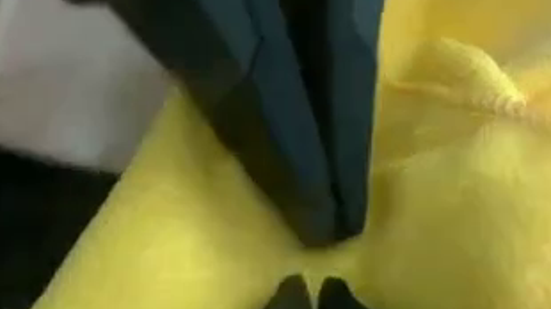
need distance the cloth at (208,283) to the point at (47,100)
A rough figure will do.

Looks like 0.06 m.

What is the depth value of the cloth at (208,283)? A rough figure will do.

About 0.10 m.

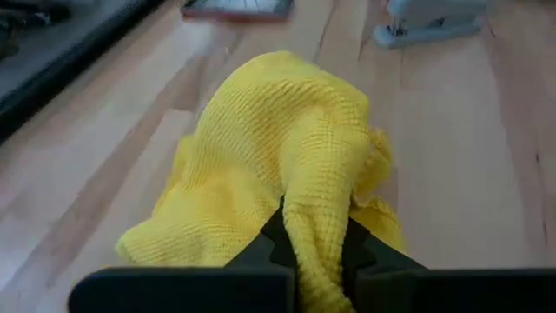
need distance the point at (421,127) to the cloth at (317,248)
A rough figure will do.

Looks like 0.23 m.

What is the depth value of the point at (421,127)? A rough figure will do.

About 0.26 m.

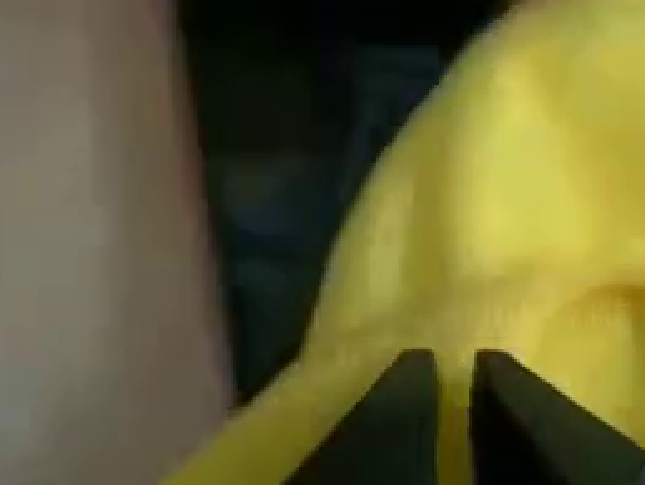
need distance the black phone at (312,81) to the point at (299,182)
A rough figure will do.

Looks like 0.02 m.

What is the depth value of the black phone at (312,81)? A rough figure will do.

About 0.15 m.

